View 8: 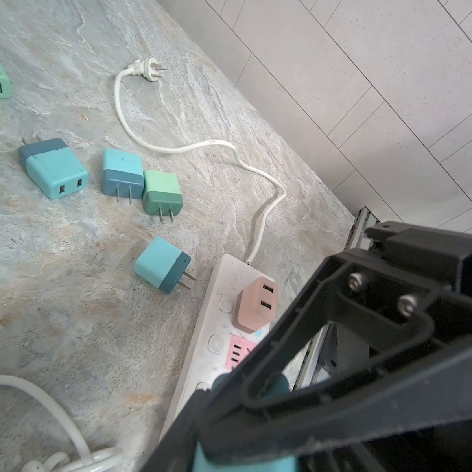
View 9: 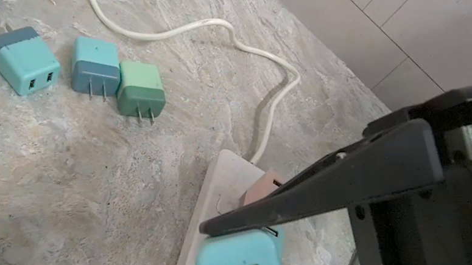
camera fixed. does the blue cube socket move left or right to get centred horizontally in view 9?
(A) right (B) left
A
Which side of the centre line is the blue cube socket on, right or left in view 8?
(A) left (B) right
A
